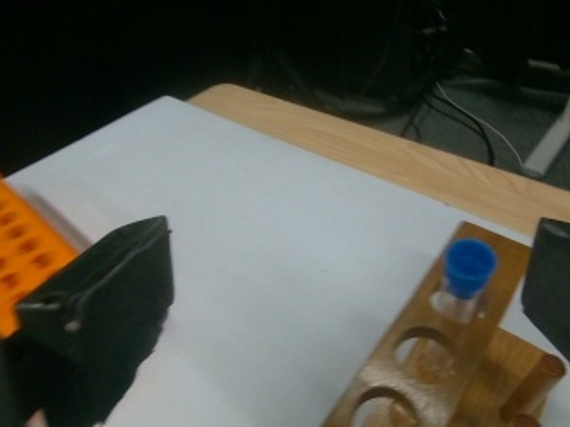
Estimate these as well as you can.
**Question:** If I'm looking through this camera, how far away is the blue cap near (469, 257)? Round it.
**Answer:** 13 cm.

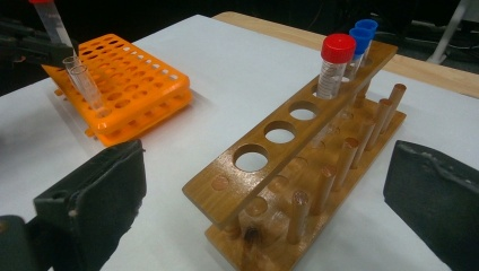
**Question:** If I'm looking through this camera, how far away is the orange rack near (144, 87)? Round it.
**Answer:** 30 cm.

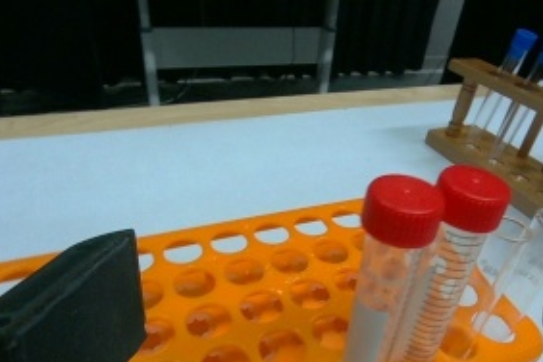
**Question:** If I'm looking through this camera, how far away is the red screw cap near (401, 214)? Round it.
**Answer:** 10 cm.

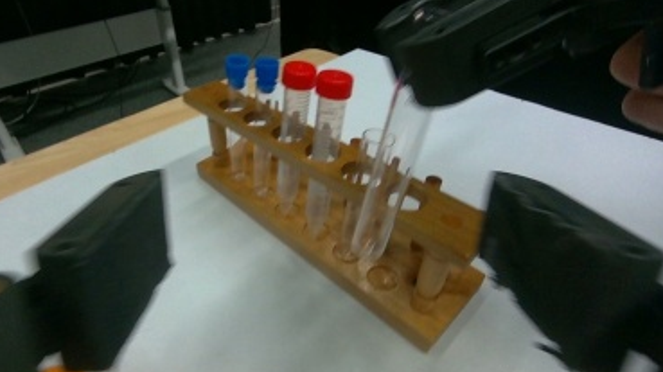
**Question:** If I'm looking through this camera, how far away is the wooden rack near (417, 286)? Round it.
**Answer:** 23 cm.

